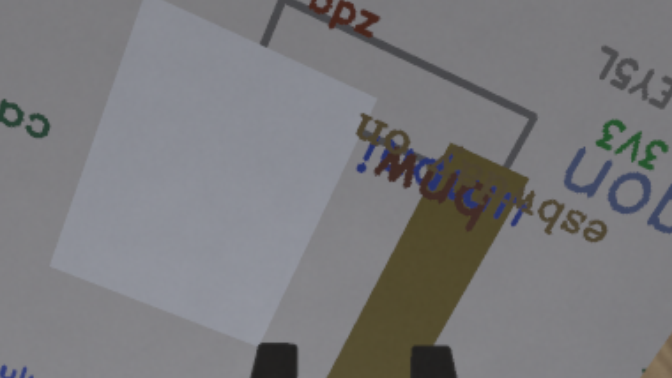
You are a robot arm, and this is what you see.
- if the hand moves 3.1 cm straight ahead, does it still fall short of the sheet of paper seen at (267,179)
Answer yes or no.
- Yes
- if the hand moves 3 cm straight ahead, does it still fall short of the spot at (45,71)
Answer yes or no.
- Yes
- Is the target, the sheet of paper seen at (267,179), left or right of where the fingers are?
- Left, that's it.
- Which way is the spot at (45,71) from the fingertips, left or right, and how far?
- Maybe 6.7 cm left.
